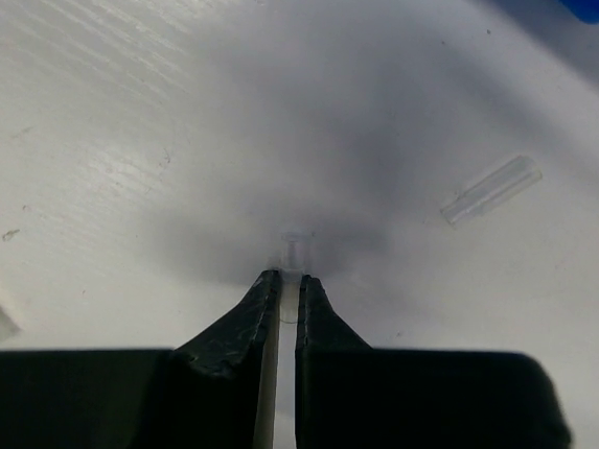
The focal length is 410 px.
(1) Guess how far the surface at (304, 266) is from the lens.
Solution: The surface at (304, 266) sits about 15 cm away.
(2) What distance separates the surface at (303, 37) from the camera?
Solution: Around 12 cm.
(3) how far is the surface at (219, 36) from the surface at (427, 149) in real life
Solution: About 7 cm.
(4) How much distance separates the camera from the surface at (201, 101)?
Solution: The depth is 12 cm.
